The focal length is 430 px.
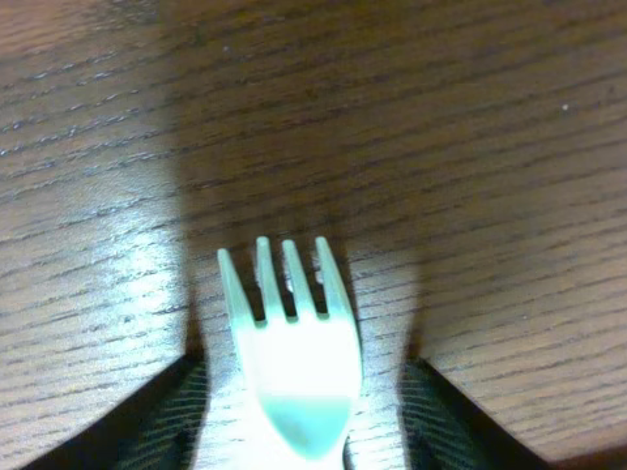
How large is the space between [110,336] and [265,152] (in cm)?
5.4

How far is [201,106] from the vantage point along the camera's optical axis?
7.1cm

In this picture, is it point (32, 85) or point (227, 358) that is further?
point (227, 358)

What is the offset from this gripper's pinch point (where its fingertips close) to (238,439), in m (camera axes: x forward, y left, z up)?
(0.011, 0.016, -0.017)

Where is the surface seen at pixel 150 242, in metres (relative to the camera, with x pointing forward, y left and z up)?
(0.081, 0.032, -0.001)

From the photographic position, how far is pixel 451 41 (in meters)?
0.07

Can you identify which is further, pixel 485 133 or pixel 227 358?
pixel 227 358

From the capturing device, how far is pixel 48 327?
0.09 metres

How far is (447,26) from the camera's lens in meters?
0.07

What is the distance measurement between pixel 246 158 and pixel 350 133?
1.9 centimetres

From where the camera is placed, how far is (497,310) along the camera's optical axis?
9.0cm

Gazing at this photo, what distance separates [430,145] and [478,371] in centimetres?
5.5

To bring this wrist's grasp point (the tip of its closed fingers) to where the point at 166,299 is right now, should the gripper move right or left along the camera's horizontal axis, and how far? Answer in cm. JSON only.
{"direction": "left", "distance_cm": 2.8}

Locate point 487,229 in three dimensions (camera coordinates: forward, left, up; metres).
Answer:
(0.082, -0.033, 0.001)

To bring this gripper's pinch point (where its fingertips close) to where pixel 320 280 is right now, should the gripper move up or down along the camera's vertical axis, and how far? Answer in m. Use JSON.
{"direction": "up", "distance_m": 0.025}

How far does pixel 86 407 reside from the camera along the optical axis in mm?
101

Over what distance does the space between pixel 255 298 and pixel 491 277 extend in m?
0.05

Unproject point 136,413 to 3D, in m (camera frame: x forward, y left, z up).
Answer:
(0.071, 0.030, -0.030)

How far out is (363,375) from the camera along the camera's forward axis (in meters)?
0.10

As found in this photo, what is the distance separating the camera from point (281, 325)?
0.291 ft

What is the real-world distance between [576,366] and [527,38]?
7.3 cm

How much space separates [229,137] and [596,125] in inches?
2.50

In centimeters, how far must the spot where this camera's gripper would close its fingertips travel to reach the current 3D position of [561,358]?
5.9

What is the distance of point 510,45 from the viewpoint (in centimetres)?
6.8
